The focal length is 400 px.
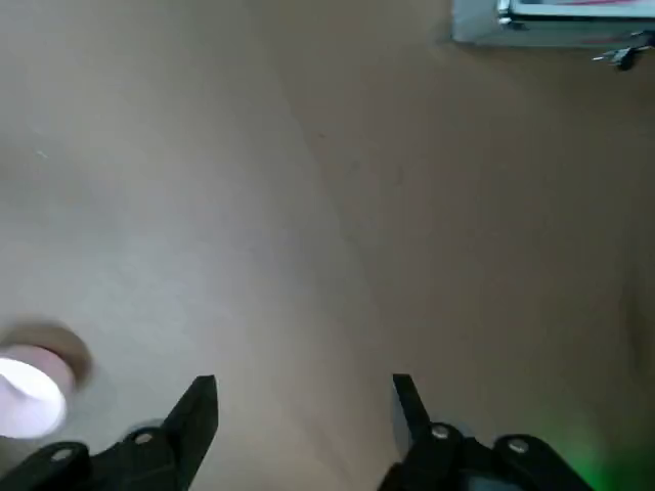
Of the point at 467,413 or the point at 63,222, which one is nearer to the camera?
the point at 63,222

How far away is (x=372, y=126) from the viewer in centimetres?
41.8

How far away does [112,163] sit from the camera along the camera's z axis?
0.42 metres

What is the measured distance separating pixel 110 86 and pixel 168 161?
0.09 meters

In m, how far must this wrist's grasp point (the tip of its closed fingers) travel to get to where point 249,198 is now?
0.32

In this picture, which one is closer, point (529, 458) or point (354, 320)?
point (529, 458)

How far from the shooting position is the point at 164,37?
38.3 cm

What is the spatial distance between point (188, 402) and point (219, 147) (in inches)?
13.50

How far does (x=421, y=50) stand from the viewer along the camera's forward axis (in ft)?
1.29

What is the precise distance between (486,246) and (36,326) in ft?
1.85

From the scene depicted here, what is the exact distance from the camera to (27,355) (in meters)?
0.49

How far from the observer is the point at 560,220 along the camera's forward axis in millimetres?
461

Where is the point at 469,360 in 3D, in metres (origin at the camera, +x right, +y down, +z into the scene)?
(0.188, 0.152, 0.528)

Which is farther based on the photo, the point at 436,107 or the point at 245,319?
the point at 245,319

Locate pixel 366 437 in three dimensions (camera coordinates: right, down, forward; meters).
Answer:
(0.055, 0.275, 0.571)

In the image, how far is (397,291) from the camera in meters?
0.49

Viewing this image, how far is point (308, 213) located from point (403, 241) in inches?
4.58

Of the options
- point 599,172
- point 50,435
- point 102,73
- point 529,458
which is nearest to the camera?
point 529,458

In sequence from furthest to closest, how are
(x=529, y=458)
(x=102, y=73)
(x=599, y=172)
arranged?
(x=599, y=172), (x=102, y=73), (x=529, y=458)

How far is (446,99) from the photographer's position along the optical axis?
411mm

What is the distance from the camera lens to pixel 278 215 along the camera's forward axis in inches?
17.71

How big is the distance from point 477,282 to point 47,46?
52.6 cm

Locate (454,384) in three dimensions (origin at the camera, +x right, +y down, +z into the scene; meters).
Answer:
(0.173, 0.188, 0.541)

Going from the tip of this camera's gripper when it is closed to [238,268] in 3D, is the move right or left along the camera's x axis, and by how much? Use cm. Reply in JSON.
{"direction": "left", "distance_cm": 9.8}

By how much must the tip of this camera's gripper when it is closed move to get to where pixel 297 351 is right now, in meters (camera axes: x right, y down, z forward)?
(-0.033, 0.081, 0.360)

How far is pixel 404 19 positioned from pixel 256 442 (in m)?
0.57

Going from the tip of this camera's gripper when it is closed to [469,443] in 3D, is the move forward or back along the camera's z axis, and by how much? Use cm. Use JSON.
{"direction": "back", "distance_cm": 5.0}
